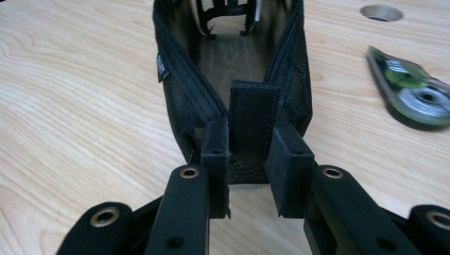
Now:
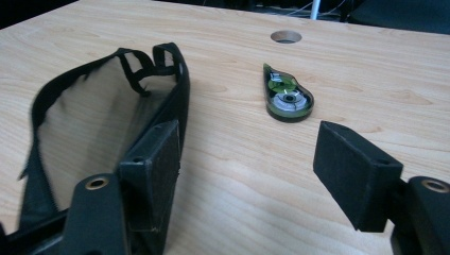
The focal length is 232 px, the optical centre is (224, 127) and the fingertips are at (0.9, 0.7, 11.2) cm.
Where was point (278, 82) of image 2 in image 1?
[400, 73]
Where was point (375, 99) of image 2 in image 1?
out of view
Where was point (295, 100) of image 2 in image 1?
[439, 101]
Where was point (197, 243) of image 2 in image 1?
out of view
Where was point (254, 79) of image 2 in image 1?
[356, 66]
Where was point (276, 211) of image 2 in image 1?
out of view
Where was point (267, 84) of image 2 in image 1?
[385, 75]
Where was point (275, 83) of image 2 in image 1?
[396, 74]
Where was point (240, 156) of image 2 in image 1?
[370, 177]
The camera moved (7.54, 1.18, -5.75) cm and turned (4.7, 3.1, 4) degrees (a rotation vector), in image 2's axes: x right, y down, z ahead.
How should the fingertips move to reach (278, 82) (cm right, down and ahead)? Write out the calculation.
Same point in image 1: (400, 73)
Lens distortion: small
Corrected for the turn = (400, 73) rotated by (-4.7, -3.1, -4) degrees = (375, 83)
Disparity in x = 375 - 278 = 97 px
Pixels from centre = 375 - 224 = 151 px
Depth = (focal length * move right - pixels from centre * move ahead) / disparity = (232 * 7.54 - 151 * (-5.75)) / 97 = (1749.28 - (-868.25)) / 97 = 2617.53 / 97 = 27.0 cm
Right of the camera = (x - centre x) * depth / focal length = (278 - 224) * 27.0 / 232 = 6.3 cm
Down from the camera = (y - centre y) * depth / focal length = (82 - 127) * 27.0 / 232 = -5.2 cm
Offset = (right, down, depth) - fingertips = (6.3, -5.2, 27.0) - (0.9, 0.7, 11.2) = (5.4, -5.9, 15.8) cm
Between the fingers? no
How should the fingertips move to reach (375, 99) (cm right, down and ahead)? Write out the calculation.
Same point in image 1: out of view, so can't triangulate
Depth ≈ 25.3 cm
Right of the camera = (x - centre x) * depth / focal length = (375 - 224) * 25.3 / 232 = 16.5 cm
Down from the camera = (y - centre y) * depth / focal length = (99 - 127) * 25.3 / 232 = -3.1 cm
Offset = (right, down, depth) - fingertips = (16.5, -3.1, 25.3) - (0.9, 0.7, 11.2) = (15.6, -3.8, 14.1) cm
Between the fingers? no
